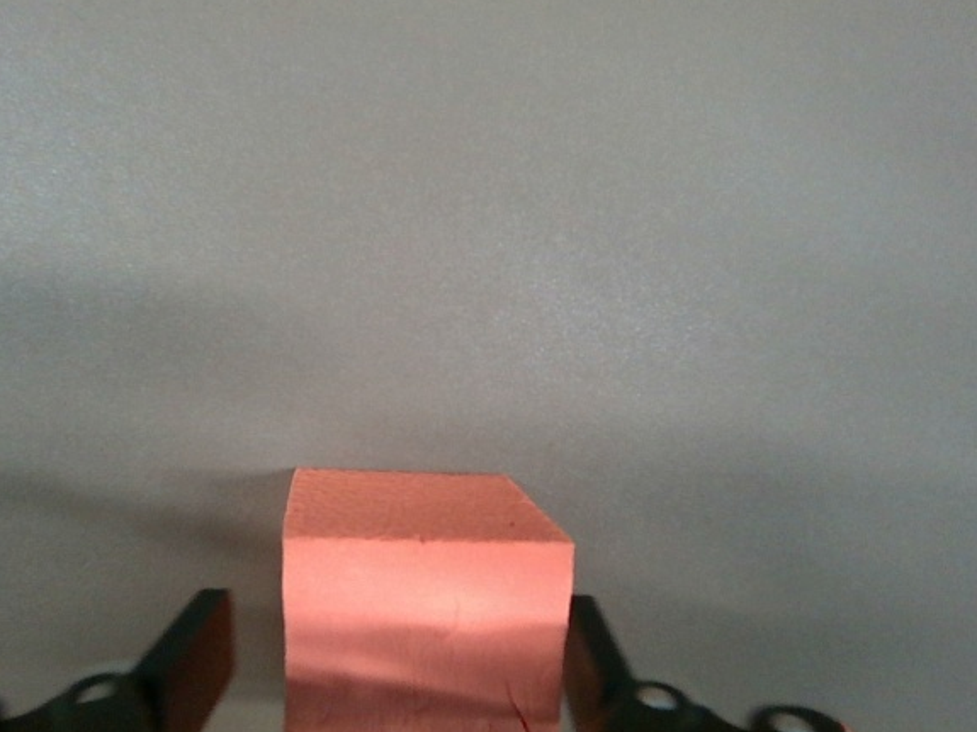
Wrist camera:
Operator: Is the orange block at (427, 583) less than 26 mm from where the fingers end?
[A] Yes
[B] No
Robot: [B] No
